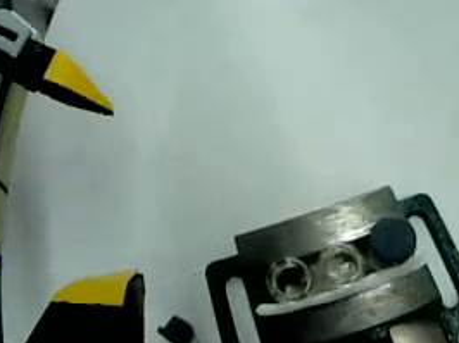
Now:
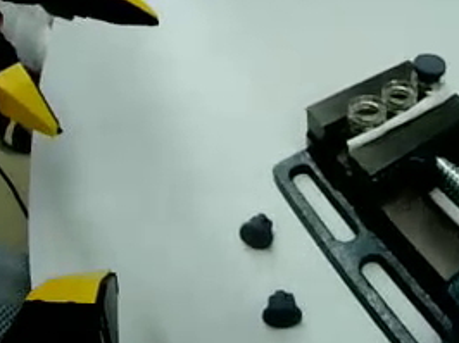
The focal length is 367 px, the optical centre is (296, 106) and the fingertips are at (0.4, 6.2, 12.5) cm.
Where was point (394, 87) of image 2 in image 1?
[341, 248]
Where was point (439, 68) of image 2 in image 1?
[403, 247]
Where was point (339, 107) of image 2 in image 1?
[266, 249]
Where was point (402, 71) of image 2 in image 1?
[373, 207]
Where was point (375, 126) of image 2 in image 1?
[294, 299]
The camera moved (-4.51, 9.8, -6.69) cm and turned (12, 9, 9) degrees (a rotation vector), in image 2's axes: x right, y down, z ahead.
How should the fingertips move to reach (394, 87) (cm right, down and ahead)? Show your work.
Match in image 1: (341, 248)
Lens distortion: small
Corrected for the turn = (341, 248) rotated by (-12, -9, -9) degrees = (315, 338)
Disparity in y = 338 − 87 = 251 px
Pixels from centre = 338 − 106 = 232 px
Depth = (focal length × move down − pixels from centre × move ahead) / disparity = (367 × 9.8 − 232 × (-6.69)) / 251 = (3596.6 − (-1552.08)) / 251 = 5148.68 / 251 = 20.5 cm
Right of the camera = (x − centre x) × depth / focal length = (394 − 296) × 20.5 / 367 = 5.5 cm
Down from the camera = (y − centre y) × depth / focal length = (87 − 106) × 20.5 / 367 = -1.1 cm
Offset = (right, down, depth) − fingertips = (5.5, -1.1, 20.5) − (0.4, 6.2, 12.5) = (5.1, -7.3, 8.0) cm
Would the fingertips close on that exact spot? no
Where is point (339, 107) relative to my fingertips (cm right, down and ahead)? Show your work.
Match in image 1: (266, 249)
Lens distortion: small
Corrected for the turn = (266, 249) rotated by (-12, -9, -9) degrees = (233, 360)
Disparity in y = 360 − 107 = 253 px
Pixels from centre = 360 − 106 = 254 px
Depth = (focal length × move down − pixels from centre × move ahead) / disparity = (367 × 9.8 − 254 × (-6.69)) / 253 = (3596.6 − (-1699.26)) / 253 = 5295.86 / 253 = 20.9 cm
Right of the camera = (x − centre x) × depth / focal length = (339 − 296) × 20.9 / 367 = 2.4 cm
Down from the camera = (y − centre y) × depth / focal length = (107 − 106) × 20.9 / 367 = 0.1 cm
Offset = (right, down, depth) − fingertips = (2.4, 0.1, 20.9) − (0.4, 6.2, 12.5) = (2.0, -6.1, 8.4) cm
Would the fingertips close on that exact spot? no
